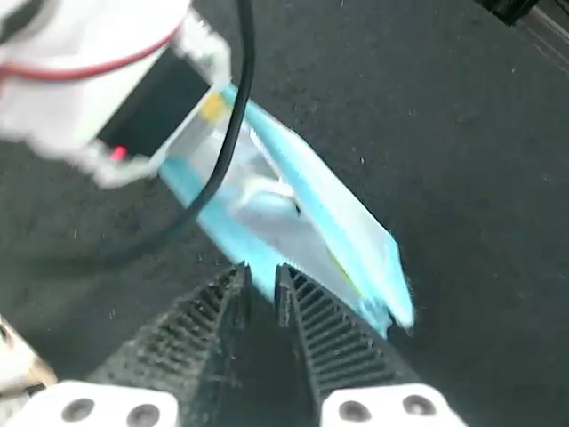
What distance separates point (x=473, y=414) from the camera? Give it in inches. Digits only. 11.5
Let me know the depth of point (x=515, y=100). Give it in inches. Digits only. 14.4
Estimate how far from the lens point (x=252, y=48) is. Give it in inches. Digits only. 14.1
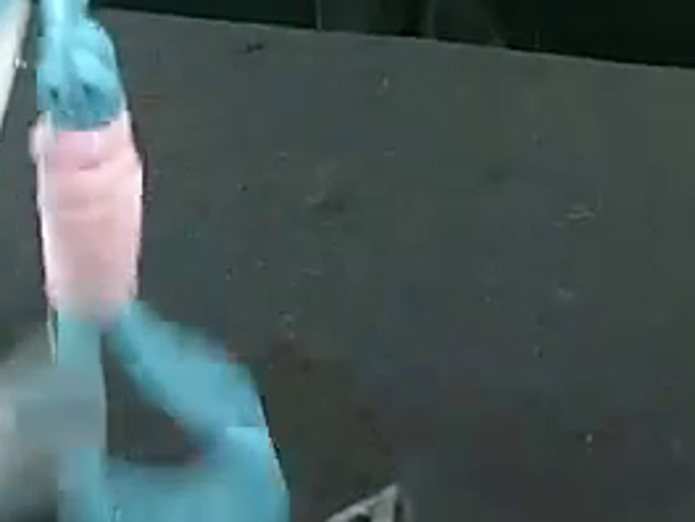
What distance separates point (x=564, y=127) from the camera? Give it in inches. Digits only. 16.0
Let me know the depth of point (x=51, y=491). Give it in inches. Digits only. 11.8
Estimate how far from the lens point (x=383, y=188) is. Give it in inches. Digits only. 15.4
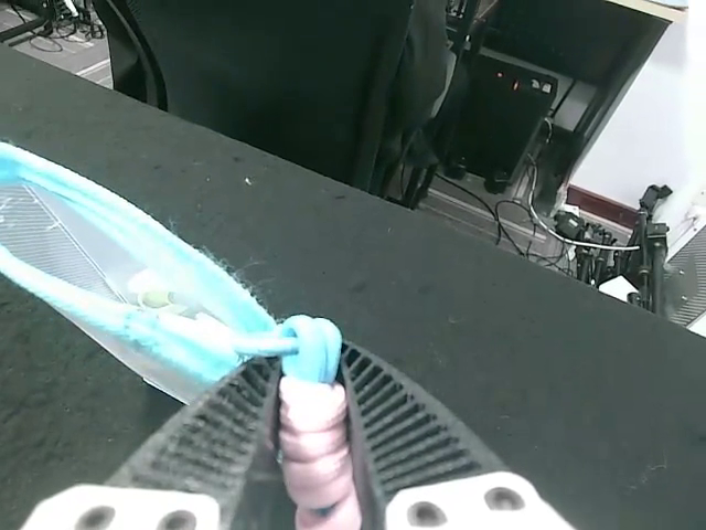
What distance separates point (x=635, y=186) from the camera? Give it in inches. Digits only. 57.5
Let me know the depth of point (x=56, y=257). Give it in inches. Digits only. 6.2
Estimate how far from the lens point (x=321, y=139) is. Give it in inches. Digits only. 28.2
